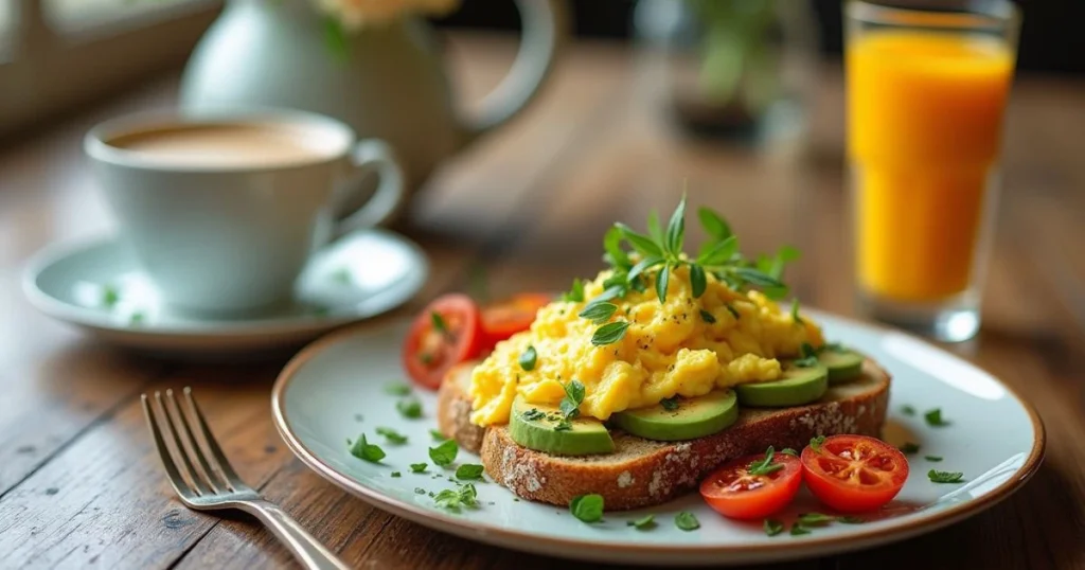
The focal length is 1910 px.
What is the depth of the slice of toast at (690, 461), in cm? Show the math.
Opposite edges: (439, 430), (883, 427)
Physical size ≈ 12.2 cm
Size in the image = √((883 - 439)² + (430 - 427)²) = 444 px
Distance = focal length · physical size / size in the image = 1910 · 12.2 / 444 = 52.5 cm
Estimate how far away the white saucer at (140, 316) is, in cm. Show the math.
Opposite edges: (22, 288), (427, 281)
Physical size ≈ 14.3 cm
Size in the image = √((427 - 22)² + (288 - 281)²) = 405 px
Distance = focal length · physical size / size in the image = 1910 · 14.3 / 405 = 67.4 cm
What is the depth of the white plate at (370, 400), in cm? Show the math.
Opposite edges: (280, 439), (1042, 429)
Physical size ≈ 21.1 cm
Size in the image = √((1042 - 280)² + (439 - 429)²) = 762 px
Distance = focal length · physical size / size in the image = 1910 · 21.1 / 762 = 52.9 cm
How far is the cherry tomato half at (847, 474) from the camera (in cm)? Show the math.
Opposite edges: (801, 472), (909, 472)
Physical size ≈ 2.8 cm
Size in the image = 909 - 801 = 108 px
Distance = focal length · physical size / size in the image = 1910 · 2.8 / 108 = 49.5 cm
